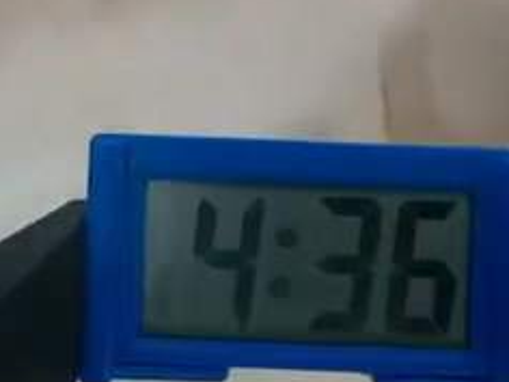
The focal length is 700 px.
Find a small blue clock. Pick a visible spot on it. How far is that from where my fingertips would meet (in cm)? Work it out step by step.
Where the fingertips would meet: pixel (309, 229), depth ≈ 11.0 cm
Small blue clock: pixel (307, 266), depth ≈ 9.1 cm
Ahead = object depth - fingertip depth = 9.1 - 11.0 = -1.9 cm
Right of the fingertips ≈ -0.2 cm
Down from the fingertips ≈ 0.2 cm
Straight-line distance = √(ahead² + right² + down²) = √((-1.9)² + (-0.2)² + 0.2²) = 1.9 cm
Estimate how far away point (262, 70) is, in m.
0.294
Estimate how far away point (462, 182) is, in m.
0.092
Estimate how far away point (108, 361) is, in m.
0.091
